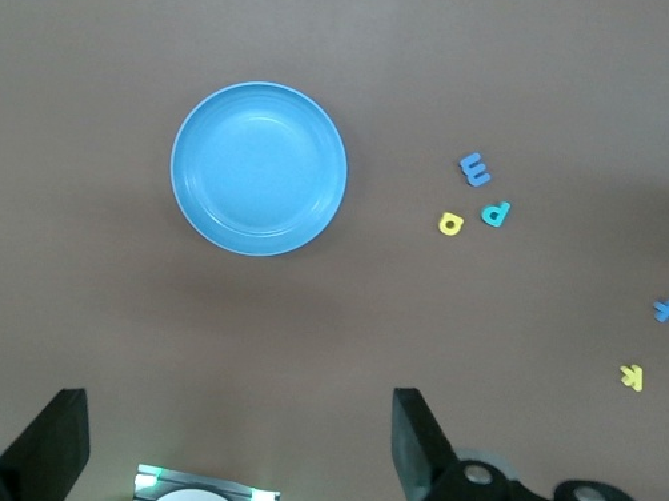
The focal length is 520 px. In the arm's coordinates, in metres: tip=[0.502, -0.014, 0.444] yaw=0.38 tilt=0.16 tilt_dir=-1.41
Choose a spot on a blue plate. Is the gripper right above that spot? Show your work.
Blue plate: at (257, 164)
Going straight down, the gripper lands at: (278, 166)
Offset right in the picture ≈ -0.025 m
Offset up in the picture ≈ 0.003 m
Picture right, in the arm's axes = (cos(yaw), sin(yaw)) = (cos(0.38), sin(0.38)) = (0.929, 0.371)
Picture up, in the arm's axes = (-sin(yaw), cos(yaw)) = (-0.371, 0.929)
Move = offset right × picture right + offset up × picture up = -0.025 × (0.929, 0.371) + 0.003 × (-0.371, 0.929) = (-0.024, -0.006) m
New position = tip + move = (0.502, -0.014) + (-0.024, -0.006) = (0.478, -0.020) m
Length of the move = √((-0.024)² + (-0.006)²) = 0.025 m
Lined up (within 0.02 m)? 0.025 ≥ 0.02, so no
